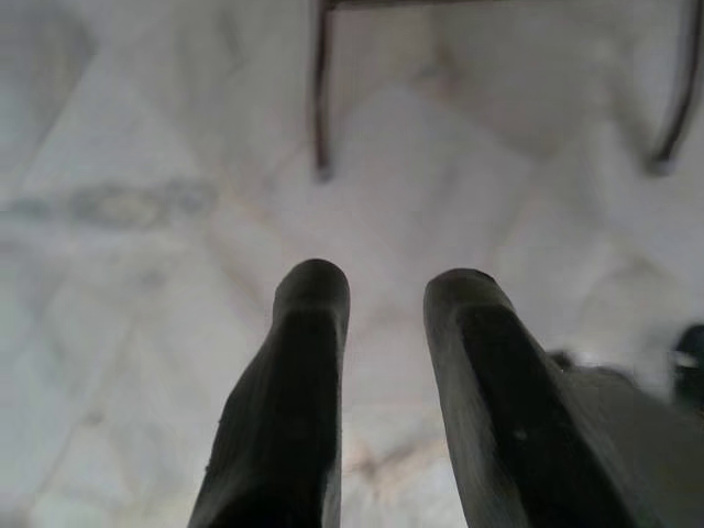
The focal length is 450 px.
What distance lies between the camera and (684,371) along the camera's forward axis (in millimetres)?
543

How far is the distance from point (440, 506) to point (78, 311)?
2.103ft

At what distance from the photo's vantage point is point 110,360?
717mm

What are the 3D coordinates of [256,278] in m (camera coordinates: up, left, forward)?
(-0.024, 0.144, 0.665)

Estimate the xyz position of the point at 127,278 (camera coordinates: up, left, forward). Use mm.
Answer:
(-26, 362, 713)

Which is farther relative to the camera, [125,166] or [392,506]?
[125,166]

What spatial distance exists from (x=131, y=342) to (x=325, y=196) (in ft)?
1.269

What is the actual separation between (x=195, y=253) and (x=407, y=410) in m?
0.392

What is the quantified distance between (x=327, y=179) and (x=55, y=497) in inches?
26.81

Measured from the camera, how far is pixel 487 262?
624 mm

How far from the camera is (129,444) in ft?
2.315

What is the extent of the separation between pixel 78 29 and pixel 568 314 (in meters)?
0.936

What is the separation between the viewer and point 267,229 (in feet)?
2.178

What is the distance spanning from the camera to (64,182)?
2.504ft

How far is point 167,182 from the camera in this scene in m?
0.707

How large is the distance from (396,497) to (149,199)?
58.7 cm

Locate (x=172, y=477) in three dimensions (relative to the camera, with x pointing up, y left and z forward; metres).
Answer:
(-0.334, 0.282, 0.690)

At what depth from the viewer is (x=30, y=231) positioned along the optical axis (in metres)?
0.769

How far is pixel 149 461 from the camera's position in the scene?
0.698 meters

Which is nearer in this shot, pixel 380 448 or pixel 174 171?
pixel 380 448
